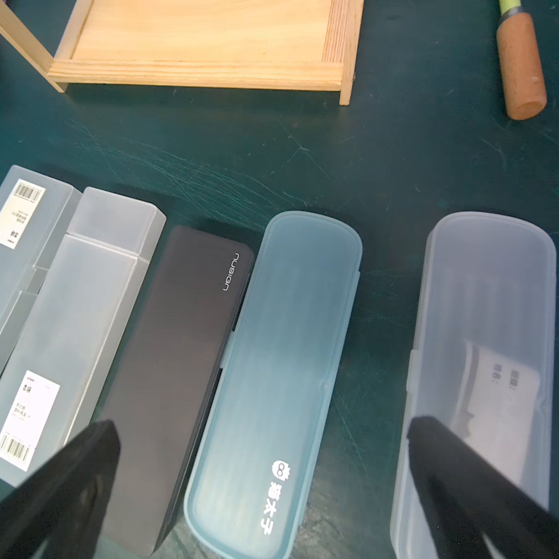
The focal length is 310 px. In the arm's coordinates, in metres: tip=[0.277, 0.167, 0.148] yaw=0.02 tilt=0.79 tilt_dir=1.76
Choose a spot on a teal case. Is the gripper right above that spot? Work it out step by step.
Teal case: pixel (255, 462)
Where the gripper would land: (287, 406)
Offset right in the image ≈ -0.022 m
Offset up in the image ≈ -0.033 m
Image right, in the arm's axes = (cos(yaw), sin(yaw)) = (cos(0.02), sin(0.02)) = (1.000, 0.020)
Image up, in the arm's axes = (-sin(yaw), cos(yaw)) = (-0.020, 1.000)
Move = offset right * image right + offset up * image up = -0.022 * (1.000, 0.020) + (-0.033) * (-0.020, 1.000) = (-0.021, -0.033) m
Goal = tip + move = (0.277, 0.167) + (-0.021, -0.033) = (0.256, 0.134) m
Distance to move = sqrt((-0.021)^2 + (-0.033)^2) = 0.039 m
Lined up (within 0.02 m)? 0.039 >= 0.02, so no
